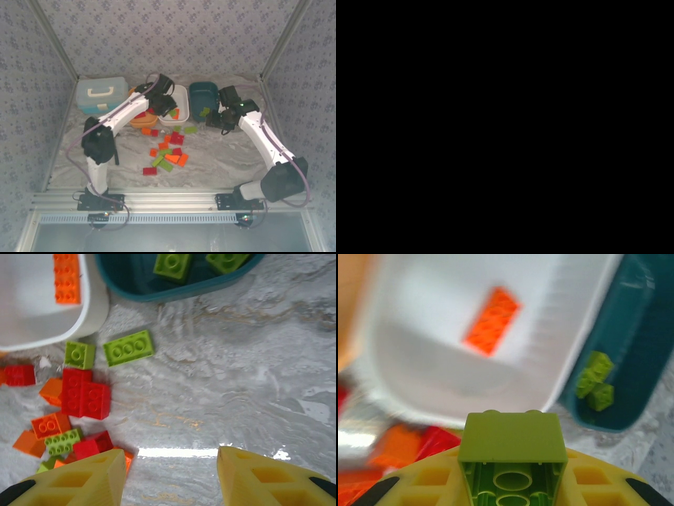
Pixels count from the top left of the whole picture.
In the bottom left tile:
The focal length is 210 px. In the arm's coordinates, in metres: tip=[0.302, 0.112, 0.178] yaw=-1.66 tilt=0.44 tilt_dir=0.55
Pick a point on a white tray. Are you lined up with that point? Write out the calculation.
White tray: pixel (31, 311)
Spot straight below the gripper: (205, 396)
Offset right in the picture ~ -0.244 m
Offset up in the picture ~ 0.118 m
Picture right, in the arm's axes = (cos(yaw), sin(yaw)) = (cos(-1.66), sin(-1.66)) = (-0.089, -0.996)
Picture up, in the arm's axes = (-sin(yaw), cos(yaw)) = (0.996, -0.089)
Move = offset right * picture right + offset up * picture up = -0.244 * (-0.089, -0.996) + 0.118 * (0.996, -0.089) = (0.139, 0.233) m
Goal = tip + move = (0.302, 0.112) + (0.139, 0.233) = (0.441, 0.345) m
Distance to move = sqrt(0.139**2 + 0.233**2) = 0.271 m
Lined up (within 0.02 m)? 0.271 >= 0.02, so no
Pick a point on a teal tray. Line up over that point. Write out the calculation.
Teal tray: pixel (173, 290)
Spot straight below the gripper: (205, 396)
Offset right in the picture ~ -0.020 m
Offset up in the picture ~ 0.105 m
Picture right, in the arm's axes = (cos(yaw), sin(yaw)) = (cos(-1.66), sin(-1.66)) = (-0.089, -0.996)
Picture up, in the arm's axes = (-sin(yaw), cos(yaw)) = (0.996, -0.089)
Move = offset right * picture right + offset up * picture up = -0.020 * (-0.089, -0.996) + 0.105 * (0.996, -0.089) = (0.106, 0.011) m
Goal = tip + move = (0.302, 0.112) + (0.106, 0.011) = (0.408, 0.123) m
Distance to move = sqrt(0.106**2 + 0.011**2) = 0.107 m
Lined up before the move (within 0.02 m)? 0.107 >= 0.02, so no
